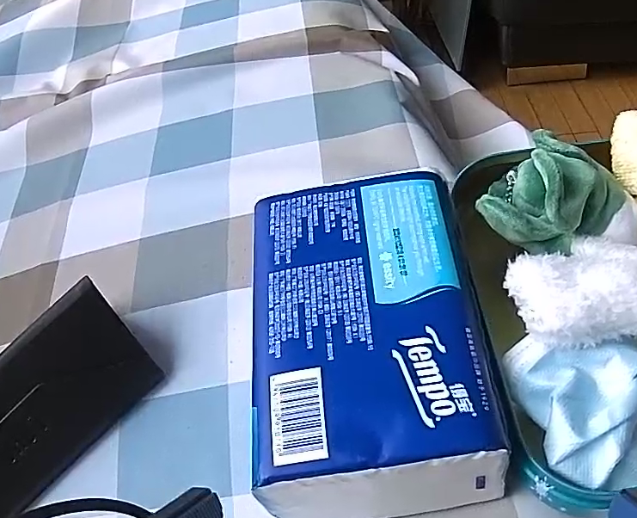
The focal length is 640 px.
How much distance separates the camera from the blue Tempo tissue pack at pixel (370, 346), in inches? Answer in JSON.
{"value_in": 9.7}
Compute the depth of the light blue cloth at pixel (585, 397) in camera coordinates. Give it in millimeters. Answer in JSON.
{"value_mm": 231}
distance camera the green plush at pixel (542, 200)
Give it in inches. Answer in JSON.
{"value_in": 11.2}
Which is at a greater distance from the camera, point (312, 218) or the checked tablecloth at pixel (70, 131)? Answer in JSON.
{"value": "checked tablecloth at pixel (70, 131)"}
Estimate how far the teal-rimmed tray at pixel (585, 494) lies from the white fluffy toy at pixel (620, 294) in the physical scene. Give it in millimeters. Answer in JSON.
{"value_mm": 81}
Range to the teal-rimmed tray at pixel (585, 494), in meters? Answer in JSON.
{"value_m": 0.218}
